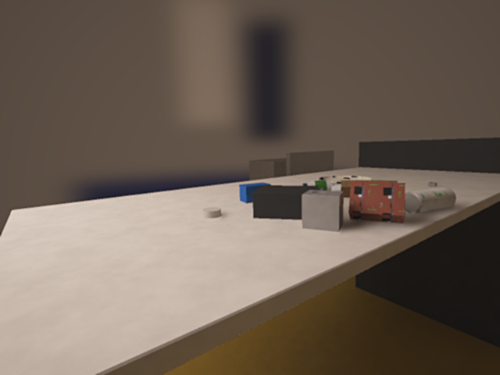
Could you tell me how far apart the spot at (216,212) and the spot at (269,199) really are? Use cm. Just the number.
14.0
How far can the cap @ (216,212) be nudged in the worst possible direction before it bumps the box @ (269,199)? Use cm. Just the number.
8.7
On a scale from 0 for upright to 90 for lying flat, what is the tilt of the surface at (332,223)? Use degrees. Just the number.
0
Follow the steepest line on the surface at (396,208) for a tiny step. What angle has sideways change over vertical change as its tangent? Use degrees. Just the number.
34
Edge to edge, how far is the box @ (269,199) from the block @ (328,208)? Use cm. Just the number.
0.6
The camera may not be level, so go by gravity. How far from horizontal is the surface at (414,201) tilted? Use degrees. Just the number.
89
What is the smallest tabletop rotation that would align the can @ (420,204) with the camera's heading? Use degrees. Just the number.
67
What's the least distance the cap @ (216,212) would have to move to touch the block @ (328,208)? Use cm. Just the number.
21.8
